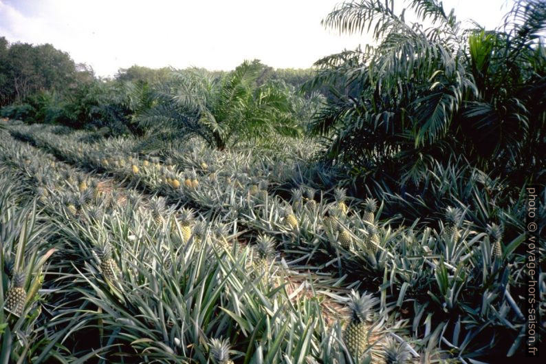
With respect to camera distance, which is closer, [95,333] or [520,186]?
[95,333]

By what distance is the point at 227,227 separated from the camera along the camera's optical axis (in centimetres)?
346

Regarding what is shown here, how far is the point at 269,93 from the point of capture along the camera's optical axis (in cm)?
838

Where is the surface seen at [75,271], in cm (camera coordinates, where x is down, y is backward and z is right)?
(69, -253, -152)

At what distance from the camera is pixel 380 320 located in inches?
82.4

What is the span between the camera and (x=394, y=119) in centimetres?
428

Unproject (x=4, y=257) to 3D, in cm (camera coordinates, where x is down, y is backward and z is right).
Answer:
(46, -200, -164)

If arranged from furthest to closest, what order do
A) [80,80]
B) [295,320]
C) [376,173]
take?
[80,80] > [376,173] > [295,320]

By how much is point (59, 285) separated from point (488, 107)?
436 centimetres

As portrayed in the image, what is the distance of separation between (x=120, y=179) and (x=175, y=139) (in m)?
2.23

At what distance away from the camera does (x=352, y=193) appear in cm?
436

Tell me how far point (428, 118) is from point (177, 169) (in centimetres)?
457

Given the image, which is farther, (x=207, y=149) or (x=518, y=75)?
(x=207, y=149)

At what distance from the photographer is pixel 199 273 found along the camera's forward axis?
6.62 ft

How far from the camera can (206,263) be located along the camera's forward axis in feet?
7.15

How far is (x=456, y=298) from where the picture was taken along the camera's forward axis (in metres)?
2.00

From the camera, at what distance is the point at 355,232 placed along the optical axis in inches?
116

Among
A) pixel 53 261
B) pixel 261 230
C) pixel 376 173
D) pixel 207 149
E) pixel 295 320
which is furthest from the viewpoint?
pixel 207 149

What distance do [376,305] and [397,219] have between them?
1.45m

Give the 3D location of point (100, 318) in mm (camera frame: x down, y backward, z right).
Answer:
(743, -1785, -940)

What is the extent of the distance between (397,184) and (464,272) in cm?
202

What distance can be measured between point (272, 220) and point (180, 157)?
403 centimetres

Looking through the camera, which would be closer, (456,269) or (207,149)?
(456,269)
